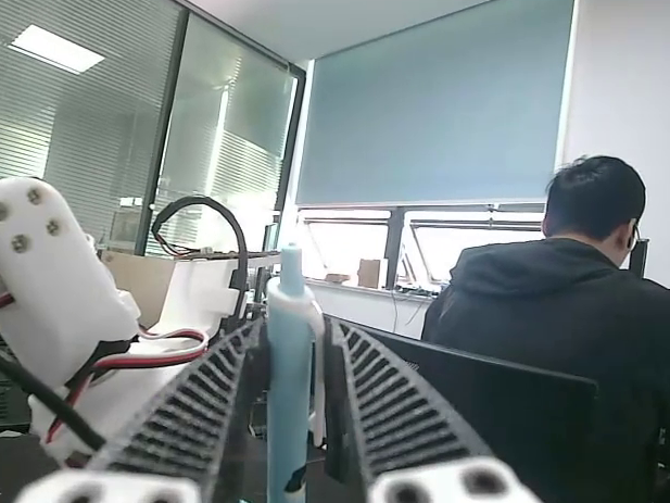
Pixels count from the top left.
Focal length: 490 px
- The surface at (608, 190) vs the surface at (652, 121): is the first one nearer the camera?
[A] Yes [B] No
- A
- For the log: distance between the surface at (650, 438) and the surface at (594, 167)?
[A] 26.7 centimetres [B] 46.9 centimetres
- B
- From the camera, how far is the surface at (650, 438)?
[A] 72.5 centimetres [B] 15.0 centimetres [C] 42.9 centimetres [D] 25.4 centimetres
- A
- Length of the straight line joining the surface at (608, 190) and the surface at (136, 55)?
[A] 268.1 centimetres [B] 577.2 centimetres [C] 1242.4 centimetres
- A
- How far back from the lens is the surface at (304, 120)?
[A] 153.4 centimetres [B] 334.0 centimetres
- B
- What's the range from the camera to the surface at (594, 167)?
[A] 188.3 centimetres [B] 91.9 centimetres [C] 269.5 centimetres [D] 131.5 centimetres
- B
- What is the Euclidean distance between the surface at (652, 121) and the surface at (484, 300)?
[A] 151.5 centimetres [B] 311.0 centimetres
- A
- Would you say the surface at (136, 55) or the surface at (484, 300) is farther from the camera?
[A] the surface at (484, 300) [B] the surface at (136, 55)
- B
